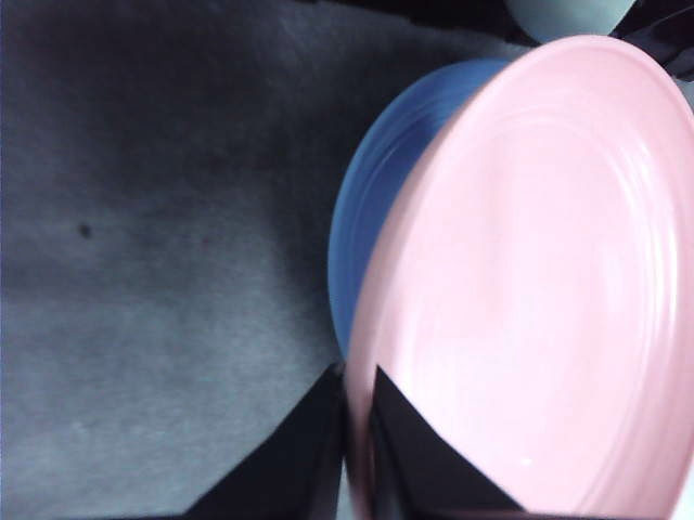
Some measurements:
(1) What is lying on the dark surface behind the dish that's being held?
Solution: A round blue dish is on the dark surface behind it.
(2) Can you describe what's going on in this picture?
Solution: Dark gripper fingers at the bottom are holding a pink dish by its rim, tilted close to the camera. Behind it is a blue dish on a dark grey surface, and part of a pale greenish rounded object shows at the top edge.
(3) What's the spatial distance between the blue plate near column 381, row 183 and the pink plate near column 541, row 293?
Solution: 81 millimetres
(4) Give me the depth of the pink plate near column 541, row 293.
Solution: 191 millimetres
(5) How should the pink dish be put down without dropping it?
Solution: Keep a firm grip on its rim, lower it gently until it is fully supported, and only then open the jaws.
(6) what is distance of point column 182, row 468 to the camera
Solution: 198 millimetres
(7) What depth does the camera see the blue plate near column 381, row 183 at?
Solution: 217 millimetres
